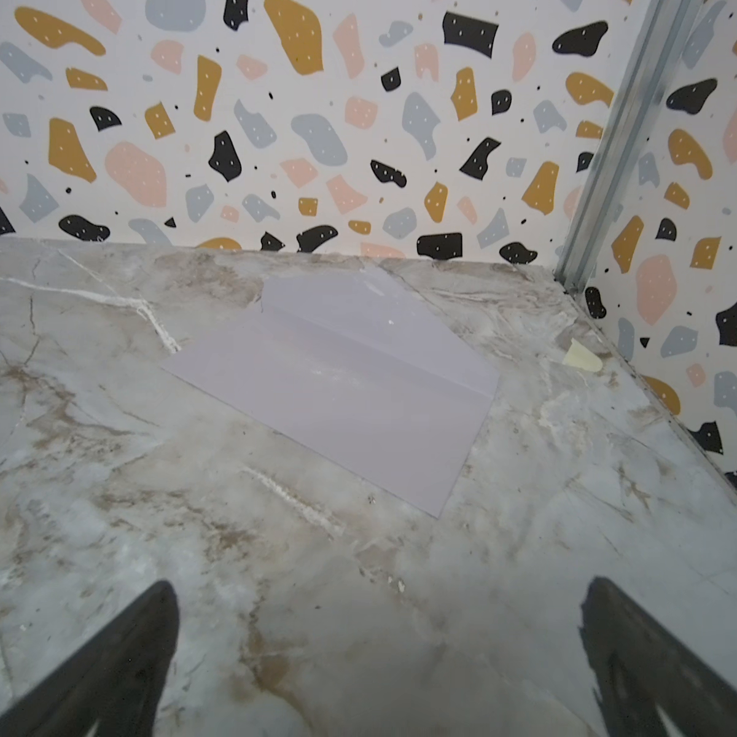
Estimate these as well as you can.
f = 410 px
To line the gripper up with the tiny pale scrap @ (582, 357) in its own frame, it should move 17.5 cm right and 6.7 cm down.
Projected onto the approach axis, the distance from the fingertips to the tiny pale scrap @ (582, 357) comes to 25.5 cm.
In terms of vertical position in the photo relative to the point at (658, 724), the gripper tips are further up.
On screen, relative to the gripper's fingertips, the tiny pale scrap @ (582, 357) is higher.
